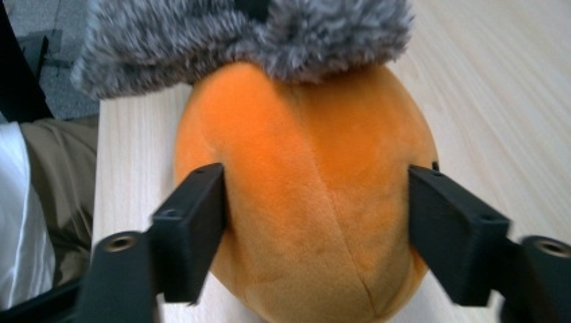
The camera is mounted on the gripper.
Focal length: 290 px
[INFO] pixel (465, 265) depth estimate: 2.6in
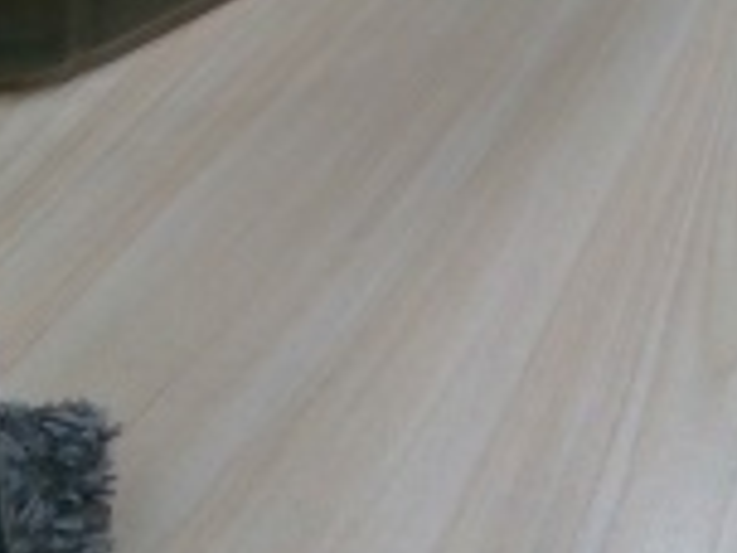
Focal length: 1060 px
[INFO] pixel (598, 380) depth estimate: 8.4in
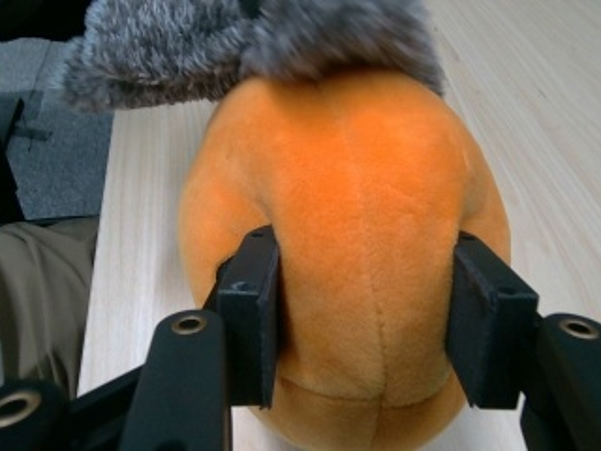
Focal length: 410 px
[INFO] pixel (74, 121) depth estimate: 49.0in
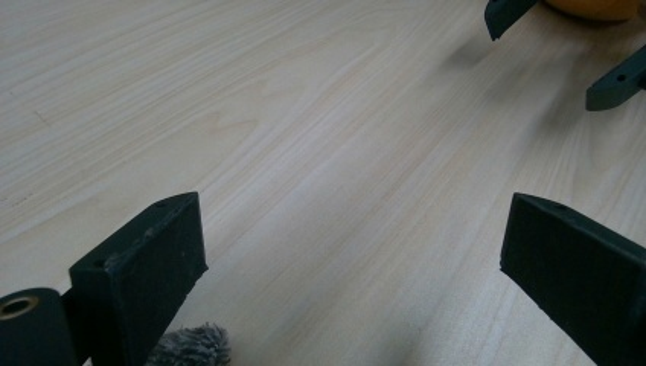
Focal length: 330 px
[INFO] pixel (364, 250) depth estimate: 5.8in
